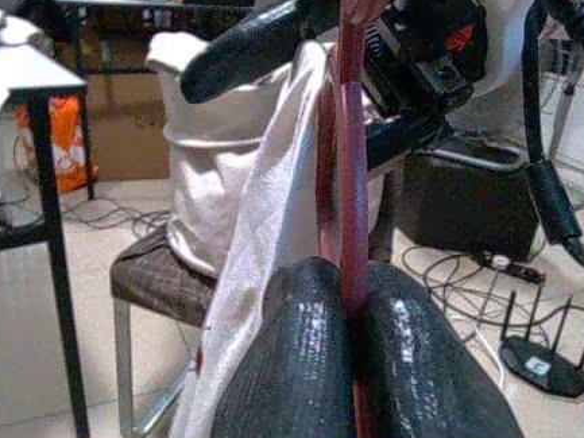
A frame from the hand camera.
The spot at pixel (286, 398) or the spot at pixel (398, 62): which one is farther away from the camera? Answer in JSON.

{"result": "spot at pixel (398, 62)"}

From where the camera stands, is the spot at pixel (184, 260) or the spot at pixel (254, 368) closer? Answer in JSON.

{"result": "spot at pixel (254, 368)"}

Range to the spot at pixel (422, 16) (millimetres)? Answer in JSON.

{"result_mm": 192}

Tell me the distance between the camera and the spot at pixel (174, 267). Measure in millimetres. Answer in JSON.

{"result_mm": 856}

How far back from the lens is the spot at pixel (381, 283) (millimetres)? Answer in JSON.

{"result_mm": 81}

